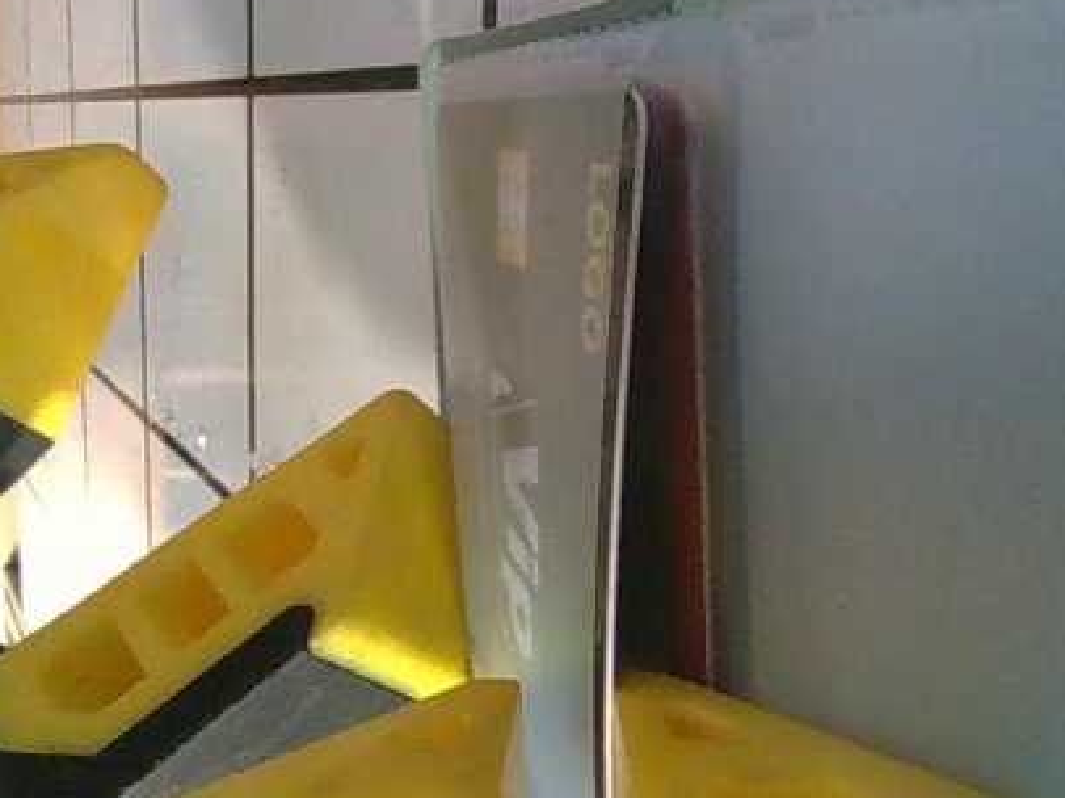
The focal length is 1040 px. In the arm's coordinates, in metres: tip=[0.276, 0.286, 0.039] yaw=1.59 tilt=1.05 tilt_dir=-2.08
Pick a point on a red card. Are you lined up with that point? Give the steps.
Red card: at (675, 389)
Where the gripper would land if it went straight down: (714, 687)
Error right in the image: about -0.001 m
Error up in the image: about 0.029 m
Image right, in the arm's axes = (cos(yaw), sin(yaw)) = (cos(1.59), sin(1.59)) = (-0.019, 1.000)
Image up, in the arm's axes = (-sin(yaw), cos(yaw)) = (-1.000, -0.019)
Move = error right * image right + error up * image up = -0.001 * (-0.019, 1.000) + 0.029 * (-1.000, -0.019) = (-0.029, -0.002) m
Goal = tip + move = (0.276, 0.286) + (-0.029, -0.002) = (0.247, 0.284) m
Distance to move = sqrt((-0.029)^2 + (-0.002)^2) = 0.029 m
Lined up (within 0.02 m)? 0.029 >= 0.02, so no
